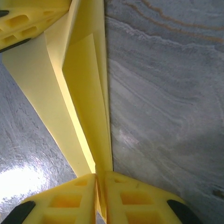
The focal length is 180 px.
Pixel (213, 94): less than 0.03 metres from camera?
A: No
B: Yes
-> A
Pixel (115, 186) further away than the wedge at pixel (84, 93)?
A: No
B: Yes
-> A
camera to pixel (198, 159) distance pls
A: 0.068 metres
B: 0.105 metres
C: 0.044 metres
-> A
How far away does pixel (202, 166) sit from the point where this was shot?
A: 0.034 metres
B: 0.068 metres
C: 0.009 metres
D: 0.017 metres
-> B
